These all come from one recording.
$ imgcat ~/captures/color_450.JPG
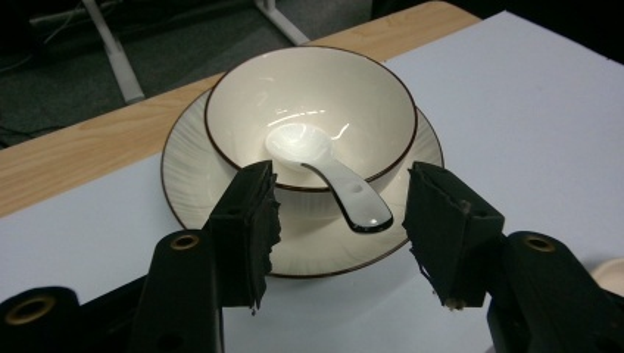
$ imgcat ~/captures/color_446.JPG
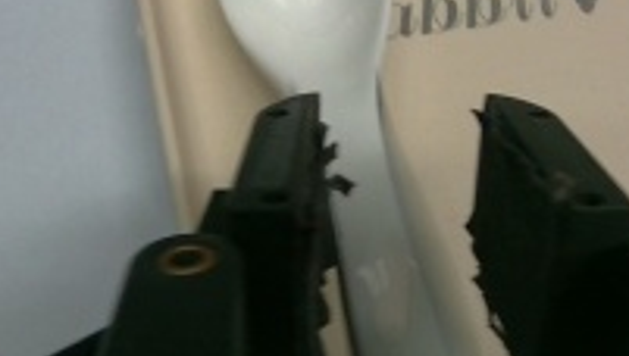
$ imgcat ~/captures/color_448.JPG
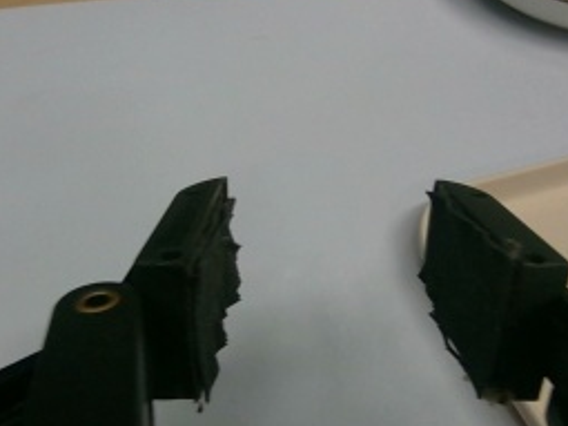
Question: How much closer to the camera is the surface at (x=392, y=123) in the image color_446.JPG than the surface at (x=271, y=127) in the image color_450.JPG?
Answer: 5.1cm

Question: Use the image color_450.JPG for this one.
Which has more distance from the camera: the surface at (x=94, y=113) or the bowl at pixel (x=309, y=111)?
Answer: the surface at (x=94, y=113)

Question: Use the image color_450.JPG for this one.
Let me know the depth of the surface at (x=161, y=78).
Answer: about 132.4cm

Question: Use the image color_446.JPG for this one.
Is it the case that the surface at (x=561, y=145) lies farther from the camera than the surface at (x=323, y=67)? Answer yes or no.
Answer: no

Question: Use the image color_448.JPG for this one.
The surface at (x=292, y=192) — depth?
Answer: about 22.1cm

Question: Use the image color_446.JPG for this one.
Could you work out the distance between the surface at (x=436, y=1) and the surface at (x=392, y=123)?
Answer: about 4.5cm

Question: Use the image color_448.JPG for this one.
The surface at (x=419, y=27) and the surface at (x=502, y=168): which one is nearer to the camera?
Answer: the surface at (x=502, y=168)

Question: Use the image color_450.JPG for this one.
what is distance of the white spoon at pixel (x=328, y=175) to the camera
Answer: about 14.0cm

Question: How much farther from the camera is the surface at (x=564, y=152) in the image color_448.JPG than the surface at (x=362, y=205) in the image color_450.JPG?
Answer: 12.9cm

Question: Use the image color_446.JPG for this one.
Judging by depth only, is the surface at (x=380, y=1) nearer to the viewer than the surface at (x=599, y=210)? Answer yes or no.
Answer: no

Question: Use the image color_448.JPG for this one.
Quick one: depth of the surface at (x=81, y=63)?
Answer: about 28.1cm

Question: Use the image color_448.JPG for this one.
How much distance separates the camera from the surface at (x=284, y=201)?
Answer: about 21.6cm

